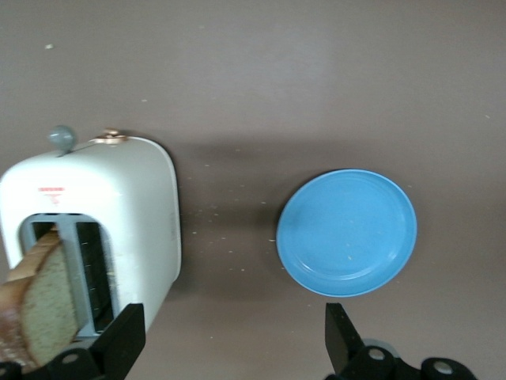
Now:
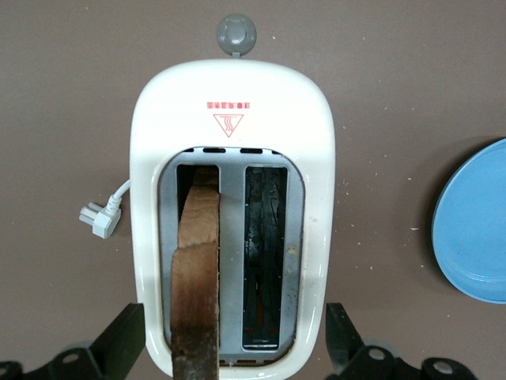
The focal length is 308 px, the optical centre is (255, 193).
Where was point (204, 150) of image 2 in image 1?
[45, 214]
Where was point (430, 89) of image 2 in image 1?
[271, 134]
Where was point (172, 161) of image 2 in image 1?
[26, 221]
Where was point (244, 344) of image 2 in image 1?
[97, 330]
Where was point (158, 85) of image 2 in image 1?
[10, 176]
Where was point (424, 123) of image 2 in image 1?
[270, 160]
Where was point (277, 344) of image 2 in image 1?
hidden
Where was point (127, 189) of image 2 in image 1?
hidden
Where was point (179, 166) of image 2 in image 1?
[33, 223]
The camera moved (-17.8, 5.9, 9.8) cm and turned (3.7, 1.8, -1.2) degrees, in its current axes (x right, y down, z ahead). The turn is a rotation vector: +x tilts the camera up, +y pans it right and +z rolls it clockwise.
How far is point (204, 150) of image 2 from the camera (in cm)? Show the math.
Match in image 1: (45, 214)
Lens distortion: small
With the camera's turn undone = (45, 214) rotated by (-3.7, -1.8, 1.2) degrees = (29, 230)
Shift in x = 29 - 204 = -175 px
Pixels from centre = 29 - 255 = -226 px
Depth = (focal length * move right - pixels from centre * move ahead) / shift = (308 * (-17.8) - (-226) * 9.8) / (-175) = (-5482.4 - (-2214.8)) / (-175) = -3267.6 / (-175) = 18.7 cm
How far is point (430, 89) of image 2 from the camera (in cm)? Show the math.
Match in image 1: (271, 134)
Lens distortion: small
With the camera's turn undone = (271, 134) rotated by (-3.7, -1.8, 1.2) degrees = (262, 155)
Shift in x = 262 - 430 = -168 px
Pixels from centre = 262 - 255 = 7 px
Depth = (focal length * move right - pixels from centre * move ahead) / shift = (308 * (-17.8) - 7 * 9.8) / (-168) = (-5482.4 - 68.6) / (-168) = -5551 / (-168) = 33.0 cm
